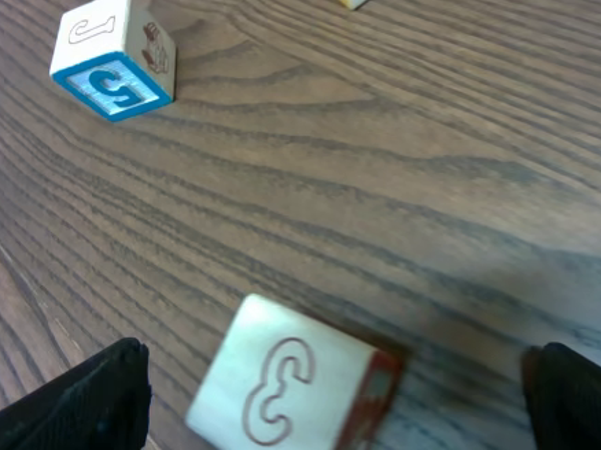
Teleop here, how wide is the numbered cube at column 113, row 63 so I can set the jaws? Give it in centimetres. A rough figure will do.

4

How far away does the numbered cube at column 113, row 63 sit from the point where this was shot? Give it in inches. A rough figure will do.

6

